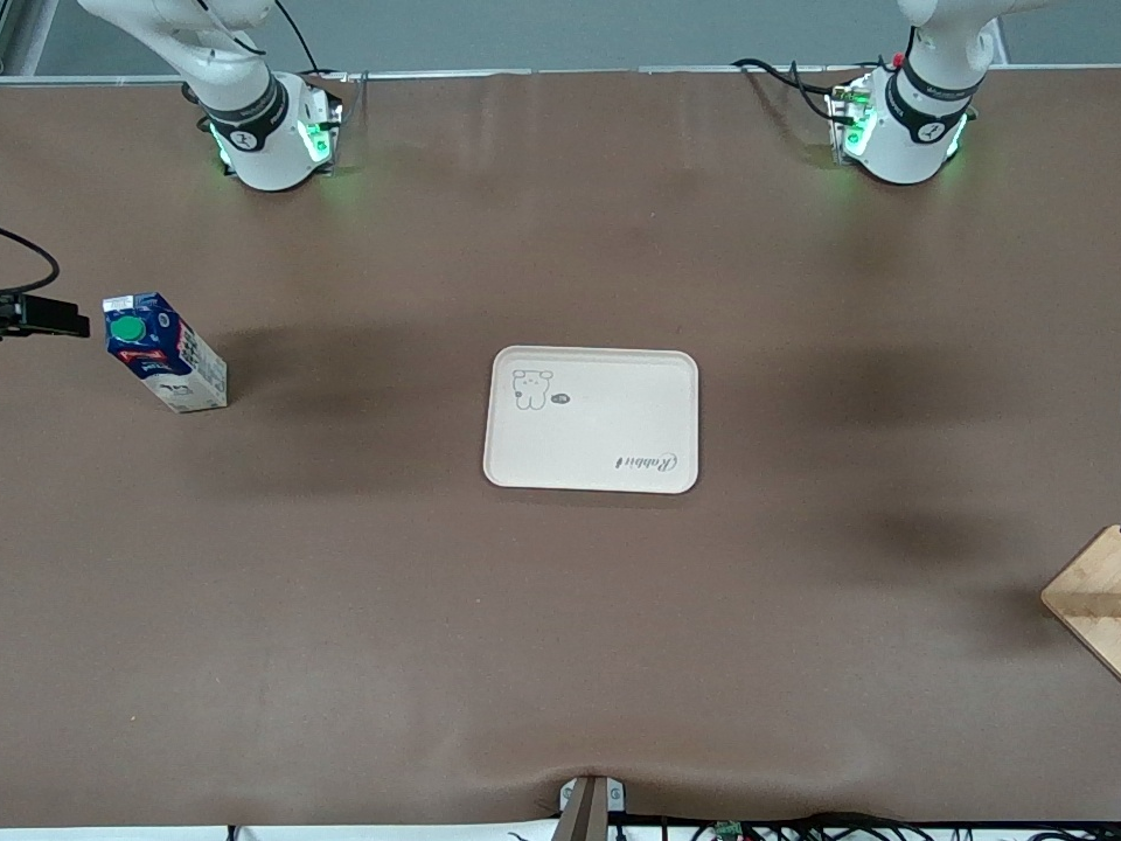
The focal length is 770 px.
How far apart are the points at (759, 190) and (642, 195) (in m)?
0.195
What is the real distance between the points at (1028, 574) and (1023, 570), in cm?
0.7
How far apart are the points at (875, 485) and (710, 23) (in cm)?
189.5
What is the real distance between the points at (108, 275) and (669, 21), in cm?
188.1
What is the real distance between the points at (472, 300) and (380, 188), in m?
0.271
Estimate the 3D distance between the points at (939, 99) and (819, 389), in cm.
44.5
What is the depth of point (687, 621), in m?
1.027
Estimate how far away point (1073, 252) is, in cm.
122.0
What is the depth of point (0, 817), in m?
0.957
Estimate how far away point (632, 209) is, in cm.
124.8
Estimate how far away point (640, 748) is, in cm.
96.1
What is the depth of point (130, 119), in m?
1.343
